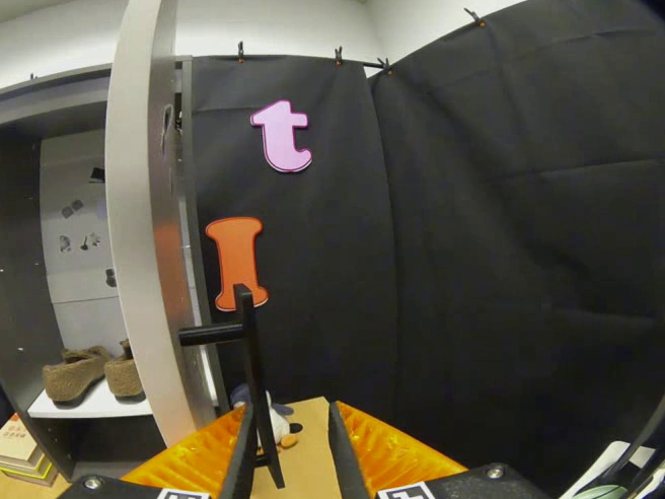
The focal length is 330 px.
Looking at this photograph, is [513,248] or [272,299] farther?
[272,299]

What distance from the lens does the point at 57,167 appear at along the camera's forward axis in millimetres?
529

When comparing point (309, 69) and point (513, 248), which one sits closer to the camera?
point (513, 248)

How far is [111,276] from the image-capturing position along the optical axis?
0.59 metres

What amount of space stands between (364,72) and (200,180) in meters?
0.82

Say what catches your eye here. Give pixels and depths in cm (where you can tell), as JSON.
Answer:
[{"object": "grey shoe cabinet", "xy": [2, 226], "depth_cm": 34.8}, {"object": "white shelf", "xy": [88, 406], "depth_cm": 35.8}, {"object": "small white toy", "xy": [278, 426]}]

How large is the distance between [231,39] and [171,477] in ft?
5.97

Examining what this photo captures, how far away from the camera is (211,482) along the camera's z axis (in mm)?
73

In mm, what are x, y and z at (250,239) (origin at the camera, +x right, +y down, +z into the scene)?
(-255, -36, 1022)

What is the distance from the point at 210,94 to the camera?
3.172 feet

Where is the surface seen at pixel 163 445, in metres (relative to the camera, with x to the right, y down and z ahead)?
(-0.326, 0.455, 0.493)

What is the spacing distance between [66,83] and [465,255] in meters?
1.10

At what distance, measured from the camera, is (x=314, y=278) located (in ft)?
3.58

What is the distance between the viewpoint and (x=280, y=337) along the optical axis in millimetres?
1050

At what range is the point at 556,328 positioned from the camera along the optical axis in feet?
2.39

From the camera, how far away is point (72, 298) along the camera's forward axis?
0.55 metres

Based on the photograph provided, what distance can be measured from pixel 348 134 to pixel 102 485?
4.034 ft
